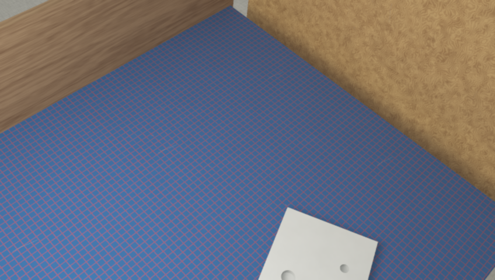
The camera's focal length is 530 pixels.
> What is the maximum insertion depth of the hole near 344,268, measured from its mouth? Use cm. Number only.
1
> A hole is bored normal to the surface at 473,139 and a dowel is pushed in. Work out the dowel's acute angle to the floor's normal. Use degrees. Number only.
90
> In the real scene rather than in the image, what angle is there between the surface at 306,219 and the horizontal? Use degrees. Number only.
0
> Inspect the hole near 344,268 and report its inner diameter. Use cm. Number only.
2
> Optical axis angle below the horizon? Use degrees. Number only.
53
